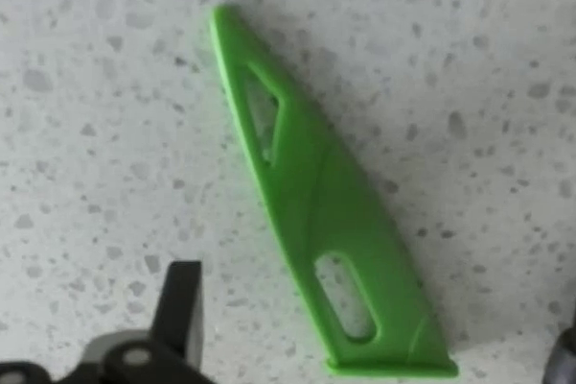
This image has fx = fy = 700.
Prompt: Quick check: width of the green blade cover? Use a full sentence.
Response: To grasp the green blade cover, the gripper must open about 0.024 m.

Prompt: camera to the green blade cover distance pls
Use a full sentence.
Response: In camera coordinates, the green blade cover has a depth of 0.154 m.

